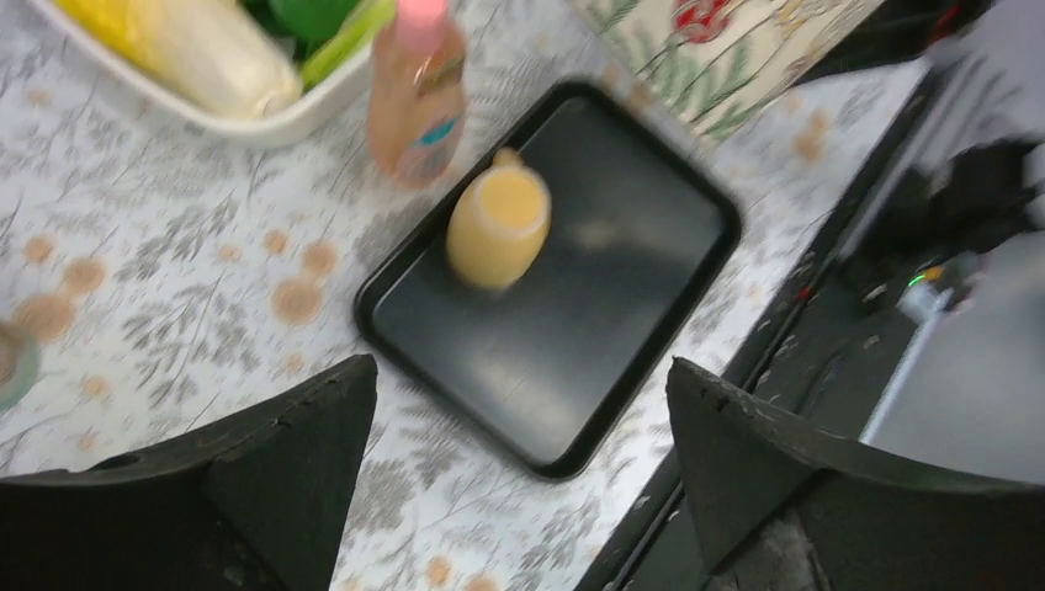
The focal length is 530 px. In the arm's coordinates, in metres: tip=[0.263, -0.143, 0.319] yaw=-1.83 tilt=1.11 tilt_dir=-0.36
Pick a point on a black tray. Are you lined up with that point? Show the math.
Black tray: at (535, 356)
Going straight down, the gripper lands at: (452, 406)
Error right in the picture ≈ 0.074 m
Error up in the picture ≈ 0.045 m
Picture right, in the arm's axes = (cos(yaw), sin(yaw)) = (cos(-1.83), sin(-1.83)) = (-0.256, -0.967)
Picture up, in the arm's axes = (-sin(yaw), cos(yaw)) = (0.967, -0.256)
Move = error right · picture right + error up · picture up = 0.074 · (-0.256, -0.967) + 0.045 · (0.967, -0.256) = (0.025, -0.083) m
Goal = tip + move = (0.263, -0.143) + (0.025, -0.083) = (0.288, -0.226) m
Distance to move = √(0.025² + (-0.083)²) = 0.087 m
Lined up (within 0.02 m)? 0.087 ≥ 0.02, so no
